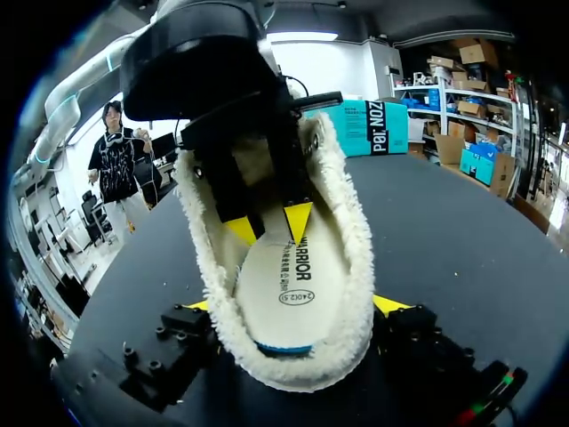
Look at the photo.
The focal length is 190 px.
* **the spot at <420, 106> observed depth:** 204.1 cm
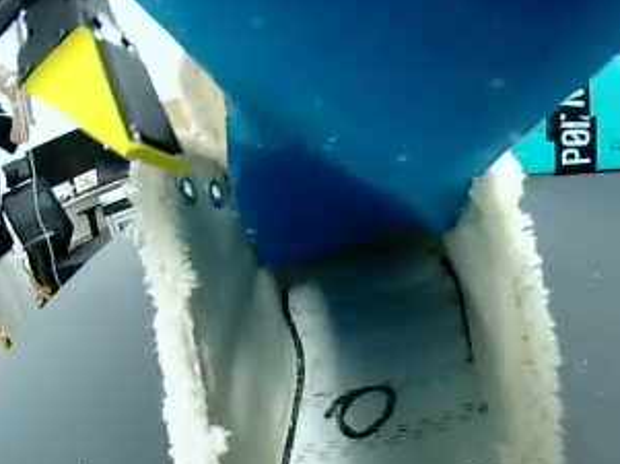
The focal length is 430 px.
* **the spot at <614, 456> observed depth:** 9.1 cm
